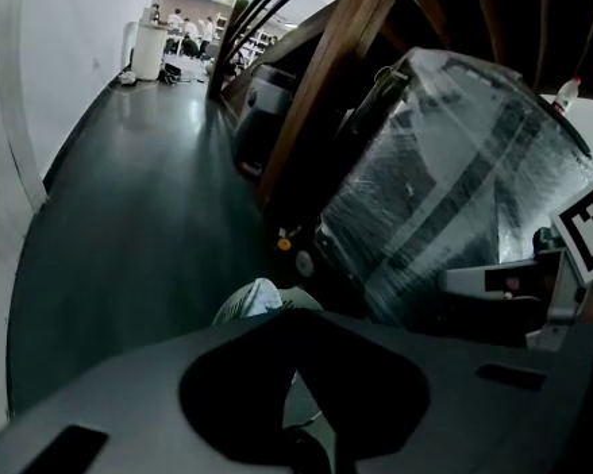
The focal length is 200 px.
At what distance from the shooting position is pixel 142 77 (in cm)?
178.3

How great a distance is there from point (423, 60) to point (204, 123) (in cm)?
182.6

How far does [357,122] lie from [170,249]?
91.4cm

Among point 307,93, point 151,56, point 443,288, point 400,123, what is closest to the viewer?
point 443,288

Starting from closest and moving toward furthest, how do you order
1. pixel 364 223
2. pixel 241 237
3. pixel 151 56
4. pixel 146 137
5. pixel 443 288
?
pixel 443 288, pixel 364 223, pixel 241 237, pixel 146 137, pixel 151 56

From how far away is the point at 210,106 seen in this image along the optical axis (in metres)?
1.99

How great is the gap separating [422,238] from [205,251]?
824 mm

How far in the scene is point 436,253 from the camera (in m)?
0.51

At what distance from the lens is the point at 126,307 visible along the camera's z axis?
0.57 m

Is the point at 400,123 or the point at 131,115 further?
the point at 131,115

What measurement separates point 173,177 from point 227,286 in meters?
0.74

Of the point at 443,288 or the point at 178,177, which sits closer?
the point at 443,288

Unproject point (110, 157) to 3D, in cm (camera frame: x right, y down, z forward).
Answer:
(-113.3, -45.4, 91.5)

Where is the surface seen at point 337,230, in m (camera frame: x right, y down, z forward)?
(0.153, -0.024, 0.767)

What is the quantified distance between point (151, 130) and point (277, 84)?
1060 mm

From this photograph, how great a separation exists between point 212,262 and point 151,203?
45.2 cm

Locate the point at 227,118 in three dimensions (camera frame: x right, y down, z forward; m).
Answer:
(-0.749, -1.277, 1.919)

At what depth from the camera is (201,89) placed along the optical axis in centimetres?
229.6

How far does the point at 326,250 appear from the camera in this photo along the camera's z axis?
825 mm

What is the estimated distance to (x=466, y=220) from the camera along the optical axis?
44.1 cm

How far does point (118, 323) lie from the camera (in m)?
0.53

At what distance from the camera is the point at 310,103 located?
769mm

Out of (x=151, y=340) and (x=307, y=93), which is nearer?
(x=151, y=340)
